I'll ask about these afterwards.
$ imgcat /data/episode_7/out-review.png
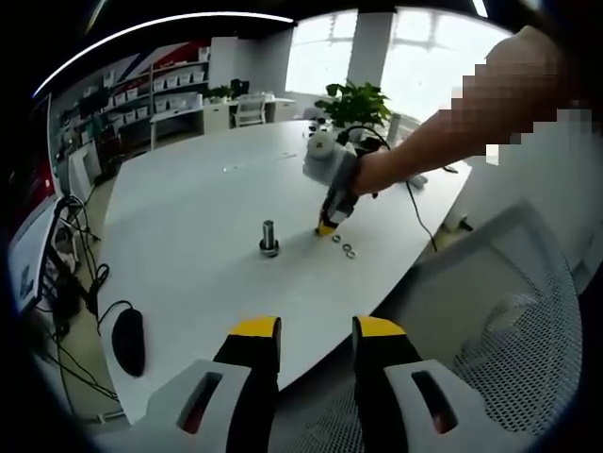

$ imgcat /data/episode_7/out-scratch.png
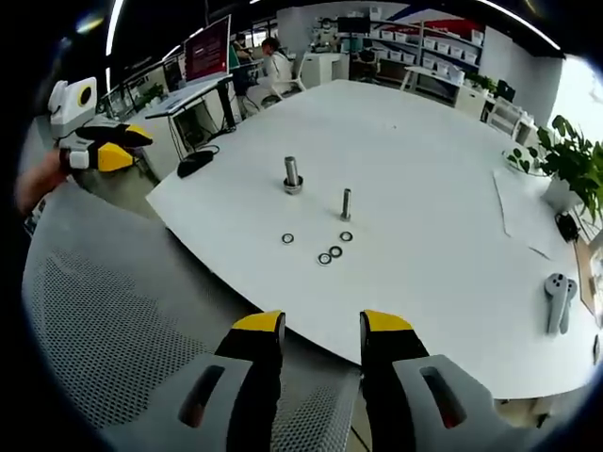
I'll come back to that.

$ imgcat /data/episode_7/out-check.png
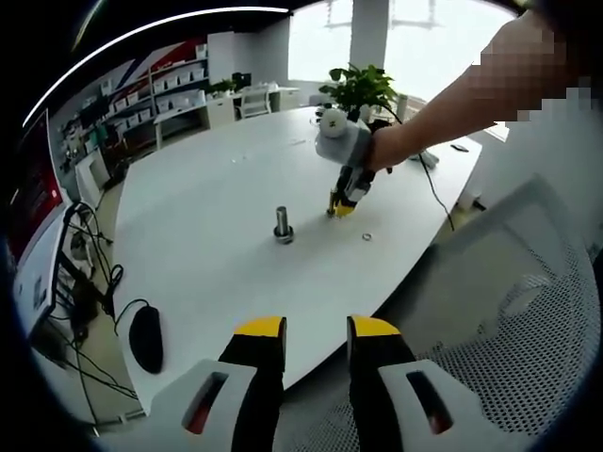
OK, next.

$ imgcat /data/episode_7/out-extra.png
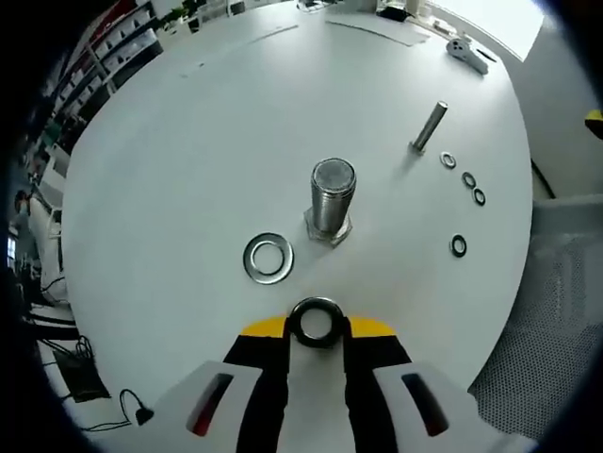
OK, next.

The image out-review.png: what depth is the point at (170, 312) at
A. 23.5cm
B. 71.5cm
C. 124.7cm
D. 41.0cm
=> A. 23.5cm
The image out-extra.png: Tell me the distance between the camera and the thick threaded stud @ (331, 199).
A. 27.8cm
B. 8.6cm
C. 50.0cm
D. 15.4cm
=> B. 8.6cm
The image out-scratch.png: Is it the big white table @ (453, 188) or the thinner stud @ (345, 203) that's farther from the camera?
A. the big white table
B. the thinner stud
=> A. the big white table
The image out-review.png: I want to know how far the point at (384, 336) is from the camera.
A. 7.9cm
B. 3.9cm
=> A. 7.9cm
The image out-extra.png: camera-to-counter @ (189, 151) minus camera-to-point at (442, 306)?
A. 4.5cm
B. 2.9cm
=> A. 4.5cm
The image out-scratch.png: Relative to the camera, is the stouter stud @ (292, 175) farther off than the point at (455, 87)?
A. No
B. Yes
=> A. No
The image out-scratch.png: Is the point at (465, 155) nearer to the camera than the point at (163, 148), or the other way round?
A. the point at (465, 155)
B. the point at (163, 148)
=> A. the point at (465, 155)
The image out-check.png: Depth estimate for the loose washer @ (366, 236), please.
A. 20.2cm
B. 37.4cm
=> B. 37.4cm
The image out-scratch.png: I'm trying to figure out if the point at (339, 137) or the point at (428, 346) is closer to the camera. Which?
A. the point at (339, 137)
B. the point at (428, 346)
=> B. the point at (428, 346)
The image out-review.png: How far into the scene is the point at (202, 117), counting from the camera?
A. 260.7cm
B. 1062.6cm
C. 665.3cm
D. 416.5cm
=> A. 260.7cm
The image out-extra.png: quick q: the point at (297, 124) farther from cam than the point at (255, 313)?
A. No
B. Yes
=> B. Yes
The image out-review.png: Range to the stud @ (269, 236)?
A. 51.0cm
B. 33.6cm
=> B. 33.6cm
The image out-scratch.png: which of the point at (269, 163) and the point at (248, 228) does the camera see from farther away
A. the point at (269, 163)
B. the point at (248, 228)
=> A. the point at (269, 163)
